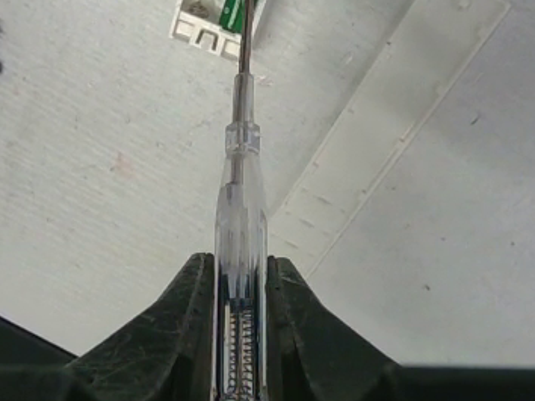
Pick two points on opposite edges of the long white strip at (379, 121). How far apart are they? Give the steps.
Actual span ≈ 2.9 cm
Edges: (350, 101), (410, 142)
Span in pixels = sqrt((410 - 350)^2 + (142 - 101)^2) = 73 px
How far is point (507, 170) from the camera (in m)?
0.233
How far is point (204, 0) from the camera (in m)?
0.219
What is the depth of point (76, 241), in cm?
29.0
